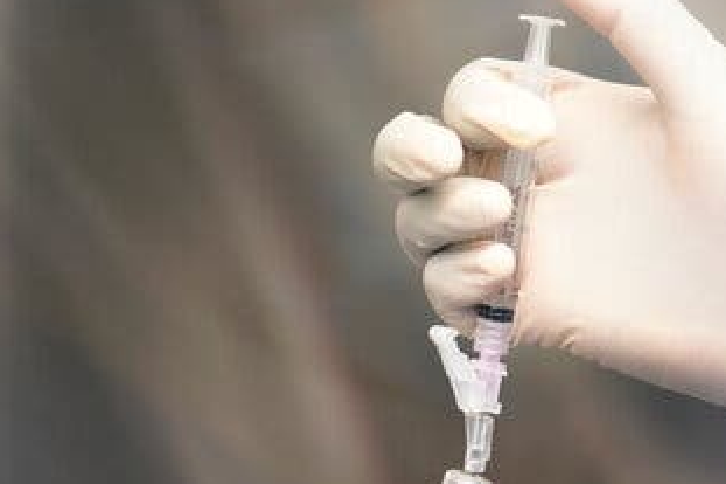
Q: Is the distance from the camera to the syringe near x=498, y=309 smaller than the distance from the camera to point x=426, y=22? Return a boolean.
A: True
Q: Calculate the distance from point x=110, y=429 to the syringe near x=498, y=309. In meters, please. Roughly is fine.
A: I get 0.16 m.
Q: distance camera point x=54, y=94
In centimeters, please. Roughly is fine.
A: The depth is 79 cm.
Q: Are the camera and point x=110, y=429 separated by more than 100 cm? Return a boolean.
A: False
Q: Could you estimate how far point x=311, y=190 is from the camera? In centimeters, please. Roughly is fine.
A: The camera is 87 cm from point x=311, y=190.
